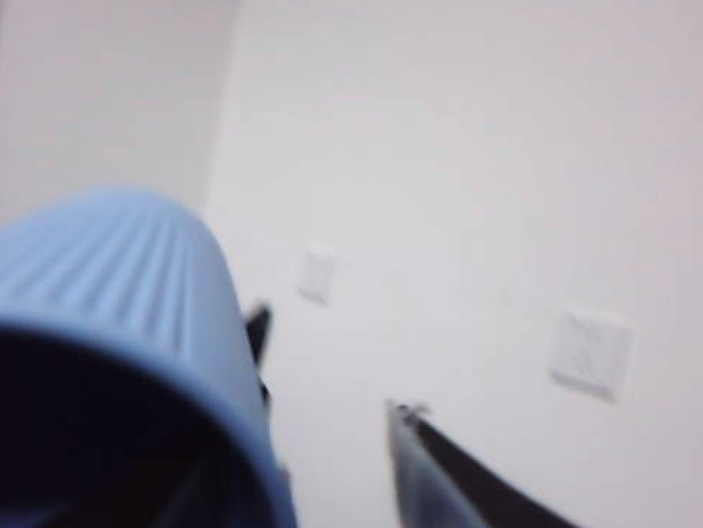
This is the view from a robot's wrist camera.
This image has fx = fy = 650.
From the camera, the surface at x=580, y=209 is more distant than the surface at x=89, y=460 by 0.728 m.
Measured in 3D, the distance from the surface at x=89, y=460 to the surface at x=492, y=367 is 0.838 m.
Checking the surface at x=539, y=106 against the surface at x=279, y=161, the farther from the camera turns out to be the surface at x=279, y=161.
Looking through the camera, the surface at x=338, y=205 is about 1.207 m away.
